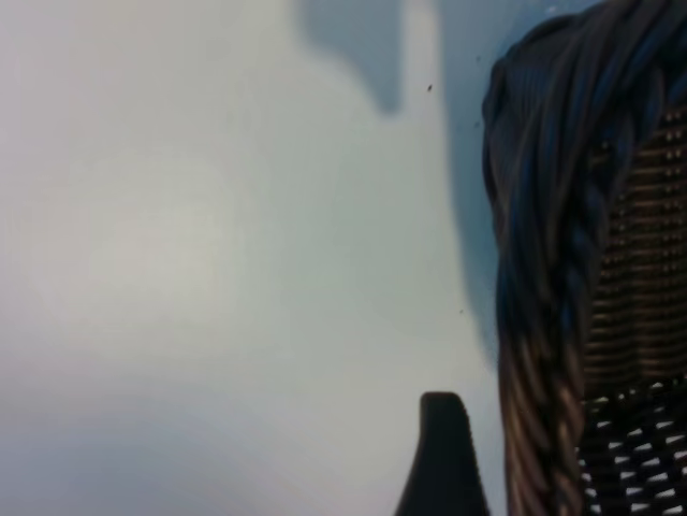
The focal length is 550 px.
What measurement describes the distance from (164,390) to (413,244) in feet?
0.374

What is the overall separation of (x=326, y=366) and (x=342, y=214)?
0.066 metres

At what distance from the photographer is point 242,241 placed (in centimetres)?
18.9

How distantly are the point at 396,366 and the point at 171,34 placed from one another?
0.142 m

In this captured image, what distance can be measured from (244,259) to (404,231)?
5.6 centimetres

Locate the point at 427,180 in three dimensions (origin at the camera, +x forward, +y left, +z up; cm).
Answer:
(18.5, -2.6, 2.1)

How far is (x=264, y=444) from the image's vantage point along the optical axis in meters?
0.237

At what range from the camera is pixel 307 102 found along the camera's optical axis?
6.66 inches

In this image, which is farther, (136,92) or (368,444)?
(368,444)

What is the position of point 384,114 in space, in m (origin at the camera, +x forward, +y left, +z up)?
(0.174, -0.011, 0.040)

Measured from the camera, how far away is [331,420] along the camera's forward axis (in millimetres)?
232

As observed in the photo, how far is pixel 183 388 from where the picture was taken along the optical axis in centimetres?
21.9

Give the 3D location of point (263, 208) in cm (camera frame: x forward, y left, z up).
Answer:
(18.3, 2.9, 1.2)

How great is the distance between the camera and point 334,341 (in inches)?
8.33

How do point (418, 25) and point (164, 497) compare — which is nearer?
point (418, 25)

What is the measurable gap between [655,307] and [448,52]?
0.126 metres

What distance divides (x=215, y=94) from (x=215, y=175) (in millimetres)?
26

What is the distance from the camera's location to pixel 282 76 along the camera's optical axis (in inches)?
6.51

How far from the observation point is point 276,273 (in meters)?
0.196

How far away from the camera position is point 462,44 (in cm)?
16.9

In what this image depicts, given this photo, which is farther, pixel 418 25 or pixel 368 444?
pixel 368 444
